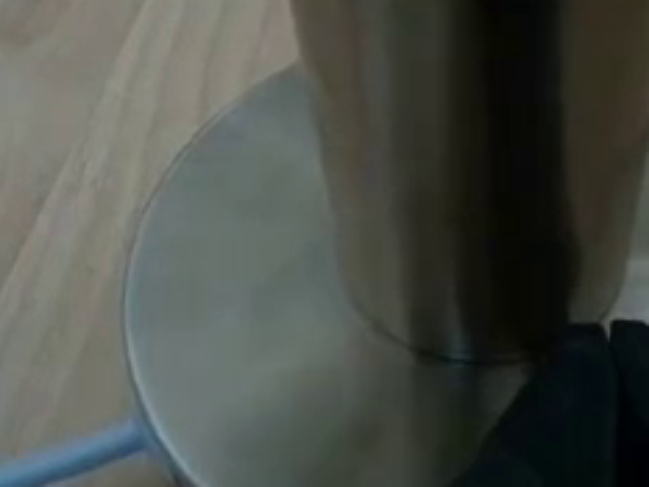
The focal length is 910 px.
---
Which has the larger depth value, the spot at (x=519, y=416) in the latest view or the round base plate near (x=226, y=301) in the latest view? The round base plate near (x=226, y=301) in the latest view.
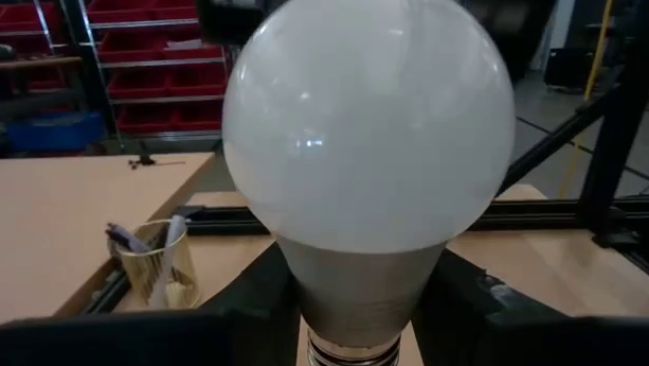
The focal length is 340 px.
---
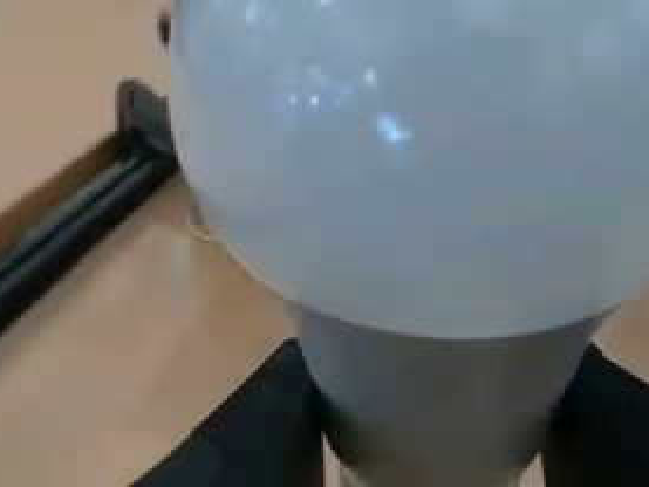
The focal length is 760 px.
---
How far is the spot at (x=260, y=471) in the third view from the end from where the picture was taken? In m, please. ~0.121 meters.
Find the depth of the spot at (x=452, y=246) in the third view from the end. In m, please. ~0.106 meters.
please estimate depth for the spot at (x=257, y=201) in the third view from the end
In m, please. ~0.149 meters.
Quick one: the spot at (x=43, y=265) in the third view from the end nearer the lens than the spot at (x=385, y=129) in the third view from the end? Nope.
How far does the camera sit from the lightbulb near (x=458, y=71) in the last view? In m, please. ~0.058 meters.
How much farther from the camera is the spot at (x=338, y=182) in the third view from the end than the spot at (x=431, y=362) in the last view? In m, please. 0.041 meters.
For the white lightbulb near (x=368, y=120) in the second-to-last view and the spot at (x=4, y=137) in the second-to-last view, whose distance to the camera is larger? The spot at (x=4, y=137) in the second-to-last view.
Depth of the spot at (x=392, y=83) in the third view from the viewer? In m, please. ~0.058 meters.
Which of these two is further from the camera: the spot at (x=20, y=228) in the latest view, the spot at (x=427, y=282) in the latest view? The spot at (x=20, y=228) in the latest view.
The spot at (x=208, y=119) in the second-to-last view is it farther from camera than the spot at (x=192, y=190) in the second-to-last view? Yep.
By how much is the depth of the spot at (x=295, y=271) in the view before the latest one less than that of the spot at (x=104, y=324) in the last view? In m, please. 0.310 meters.
